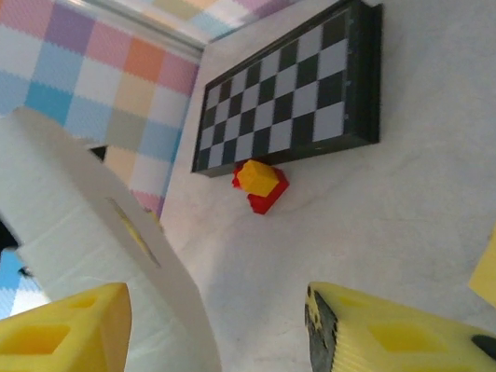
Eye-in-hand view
The width across the yellow brick at pixel column 257, row 178 works out to 0.050 m.
The yellow brick at pixel column 257, row 178 lies at roughly 0.480 m from the camera.
